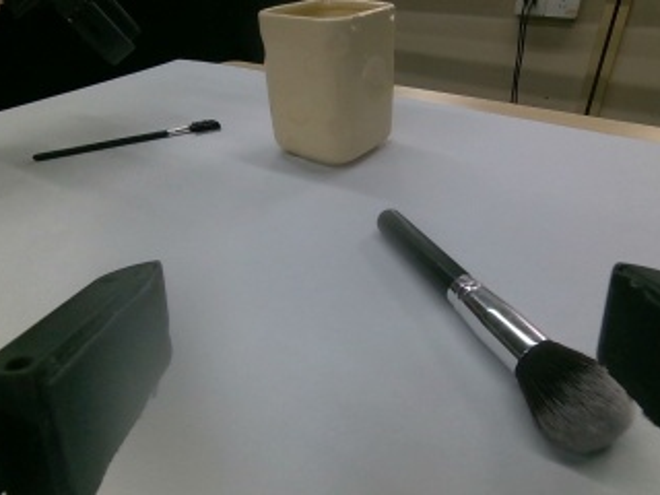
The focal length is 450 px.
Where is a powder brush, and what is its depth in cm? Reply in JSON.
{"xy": [483, 310], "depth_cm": 19.9}
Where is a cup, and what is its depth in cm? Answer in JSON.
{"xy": [326, 77], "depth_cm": 30.9}
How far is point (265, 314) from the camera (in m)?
0.225
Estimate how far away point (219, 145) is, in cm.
40.3
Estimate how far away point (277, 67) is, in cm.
33.1
